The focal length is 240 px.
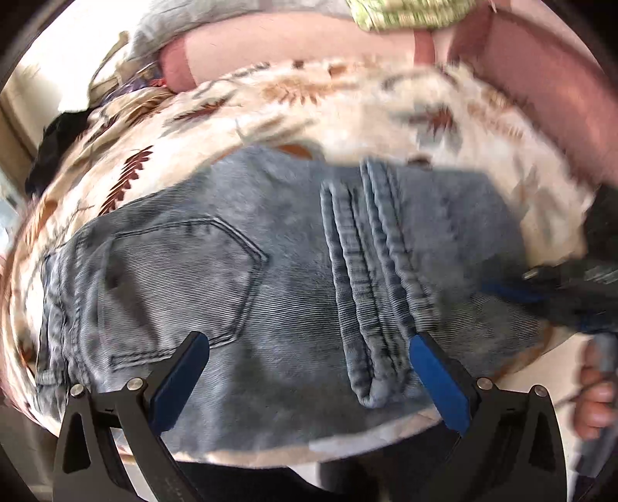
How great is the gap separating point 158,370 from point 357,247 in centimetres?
13.7

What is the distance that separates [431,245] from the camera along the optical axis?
0.153 m

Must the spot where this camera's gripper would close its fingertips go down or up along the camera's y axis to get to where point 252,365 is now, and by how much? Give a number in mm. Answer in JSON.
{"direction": "down", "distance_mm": 26}

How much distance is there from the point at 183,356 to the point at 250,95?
419 millimetres

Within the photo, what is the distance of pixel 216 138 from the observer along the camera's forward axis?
267 millimetres

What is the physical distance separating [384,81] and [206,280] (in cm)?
46.5

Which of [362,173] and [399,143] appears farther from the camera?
[399,143]

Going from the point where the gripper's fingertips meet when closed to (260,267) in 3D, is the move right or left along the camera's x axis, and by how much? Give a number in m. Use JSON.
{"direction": "left", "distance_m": 0.031}

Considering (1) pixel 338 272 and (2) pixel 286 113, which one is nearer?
(1) pixel 338 272

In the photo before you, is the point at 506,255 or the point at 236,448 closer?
the point at 236,448

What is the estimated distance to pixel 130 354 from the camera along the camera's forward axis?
12.0 centimetres

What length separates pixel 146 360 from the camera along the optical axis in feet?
0.401

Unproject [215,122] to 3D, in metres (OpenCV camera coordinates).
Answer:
(-0.138, -0.213, 0.289)

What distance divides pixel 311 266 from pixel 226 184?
0.339ft

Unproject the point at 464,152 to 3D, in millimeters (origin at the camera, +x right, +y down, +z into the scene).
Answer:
(206, -147, 232)

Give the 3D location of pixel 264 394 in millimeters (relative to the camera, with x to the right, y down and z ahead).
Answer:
(-25, 75, 120)

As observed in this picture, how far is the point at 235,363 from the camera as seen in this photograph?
130 mm

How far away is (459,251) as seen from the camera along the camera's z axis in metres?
0.149

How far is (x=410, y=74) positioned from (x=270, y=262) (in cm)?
55.1

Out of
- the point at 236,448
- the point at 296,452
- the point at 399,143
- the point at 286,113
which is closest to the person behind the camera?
the point at 236,448

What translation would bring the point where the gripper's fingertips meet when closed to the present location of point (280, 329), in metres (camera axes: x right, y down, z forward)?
(-0.016, 0.005, 0.011)

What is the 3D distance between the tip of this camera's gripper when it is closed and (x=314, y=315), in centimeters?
1.5

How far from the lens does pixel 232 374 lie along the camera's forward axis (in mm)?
126

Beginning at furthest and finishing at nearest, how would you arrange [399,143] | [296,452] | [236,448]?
[399,143], [296,452], [236,448]

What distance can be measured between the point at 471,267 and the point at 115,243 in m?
0.283

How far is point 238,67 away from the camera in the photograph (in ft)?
1.421

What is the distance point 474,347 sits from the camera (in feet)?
0.377
